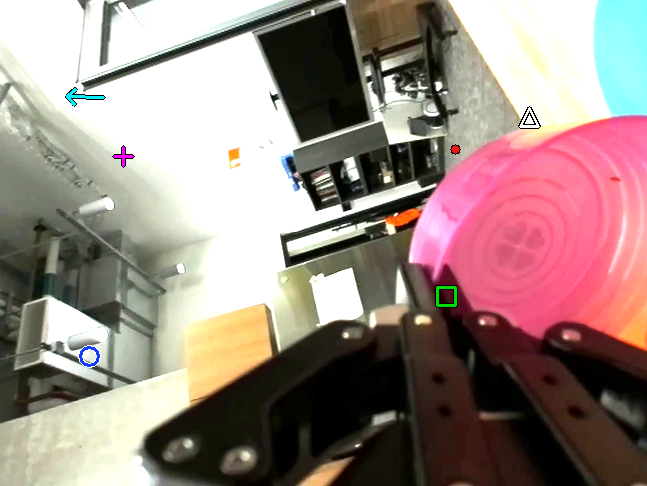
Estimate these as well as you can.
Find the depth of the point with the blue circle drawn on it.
14.0 ft
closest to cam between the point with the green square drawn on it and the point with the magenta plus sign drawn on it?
The point with the green square drawn on it
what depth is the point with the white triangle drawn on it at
1.9 ft
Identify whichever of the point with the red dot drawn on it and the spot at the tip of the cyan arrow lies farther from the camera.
The point with the red dot drawn on it
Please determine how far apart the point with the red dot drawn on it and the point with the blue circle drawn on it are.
13.3 ft
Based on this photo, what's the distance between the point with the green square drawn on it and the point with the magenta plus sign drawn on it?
16.3 ft
